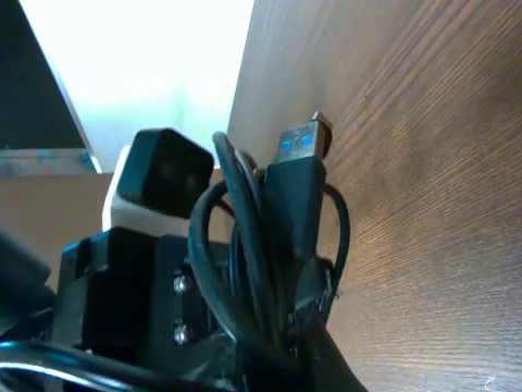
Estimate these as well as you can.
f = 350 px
1. What is the fingertip distance to the blue insert at (303,143), in inches? Just the number.
2.2
